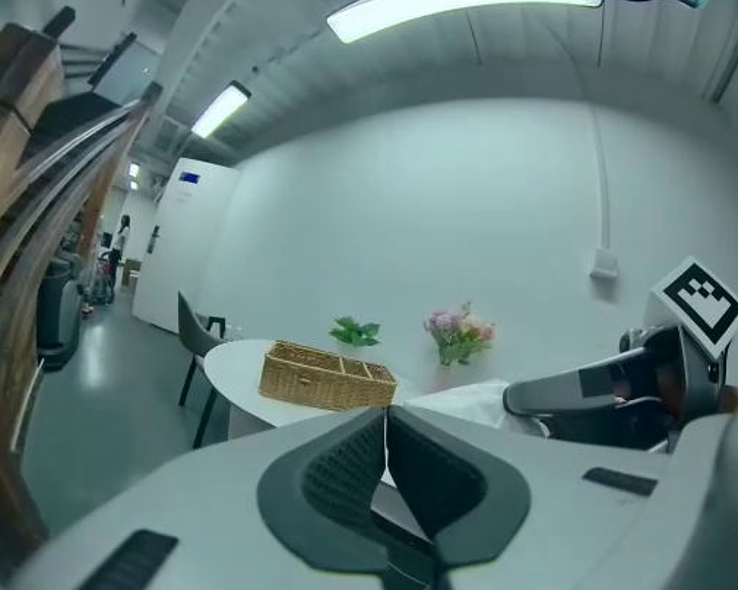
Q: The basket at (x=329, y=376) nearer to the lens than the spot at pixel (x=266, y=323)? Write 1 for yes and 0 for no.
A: 1
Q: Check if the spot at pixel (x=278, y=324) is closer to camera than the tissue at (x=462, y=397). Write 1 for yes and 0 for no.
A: 0
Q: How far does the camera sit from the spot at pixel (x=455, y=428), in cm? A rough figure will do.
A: 8
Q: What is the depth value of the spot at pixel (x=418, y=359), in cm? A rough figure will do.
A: 85
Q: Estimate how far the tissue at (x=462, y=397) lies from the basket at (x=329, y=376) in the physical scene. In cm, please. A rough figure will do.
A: 36
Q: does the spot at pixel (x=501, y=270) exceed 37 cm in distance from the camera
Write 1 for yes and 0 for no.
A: 1
